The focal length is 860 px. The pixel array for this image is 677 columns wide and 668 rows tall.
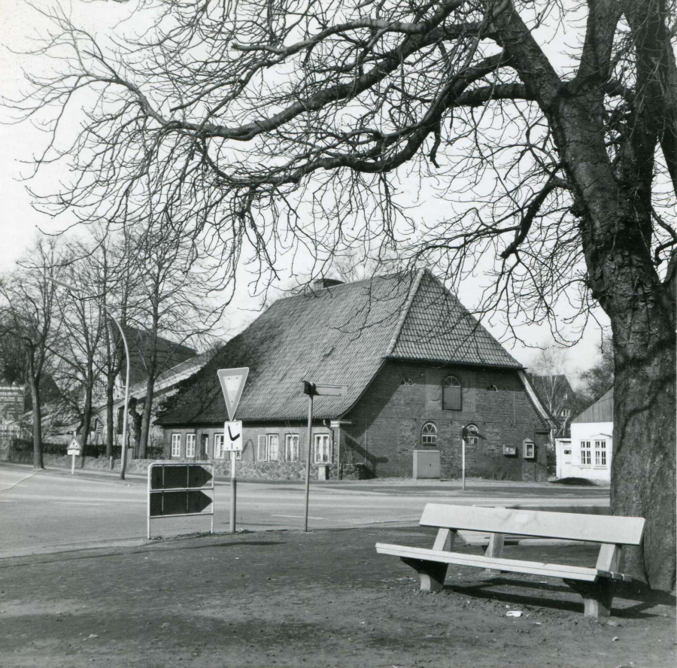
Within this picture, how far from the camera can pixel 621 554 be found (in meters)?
7.57

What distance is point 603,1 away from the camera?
26.1ft

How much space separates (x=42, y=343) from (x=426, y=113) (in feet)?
128

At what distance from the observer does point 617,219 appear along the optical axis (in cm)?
777

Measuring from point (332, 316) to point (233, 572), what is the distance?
32869 millimetres

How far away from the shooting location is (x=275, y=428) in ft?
125

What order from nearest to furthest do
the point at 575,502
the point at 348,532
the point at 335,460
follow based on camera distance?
the point at 348,532 → the point at 575,502 → the point at 335,460

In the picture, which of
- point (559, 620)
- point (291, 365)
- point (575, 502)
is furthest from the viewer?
point (291, 365)

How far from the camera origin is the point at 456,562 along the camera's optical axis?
22.2 feet

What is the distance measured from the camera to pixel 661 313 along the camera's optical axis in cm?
757

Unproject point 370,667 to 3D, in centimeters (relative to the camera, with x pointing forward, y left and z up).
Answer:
(502, -19, -194)

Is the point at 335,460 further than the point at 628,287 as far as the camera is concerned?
Yes

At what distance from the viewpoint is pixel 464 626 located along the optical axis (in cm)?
610

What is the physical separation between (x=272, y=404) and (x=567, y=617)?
3300cm

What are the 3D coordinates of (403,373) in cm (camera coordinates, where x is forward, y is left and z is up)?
(3653, -276, -168)

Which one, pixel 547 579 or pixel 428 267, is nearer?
pixel 547 579

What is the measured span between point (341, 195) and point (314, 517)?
828cm

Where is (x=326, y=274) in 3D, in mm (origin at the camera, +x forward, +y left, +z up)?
(9562, 138, 664)

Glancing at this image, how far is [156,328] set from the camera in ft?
132

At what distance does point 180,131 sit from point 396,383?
27.9 m

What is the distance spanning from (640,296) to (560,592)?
2.70 m

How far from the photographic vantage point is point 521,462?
39781 mm
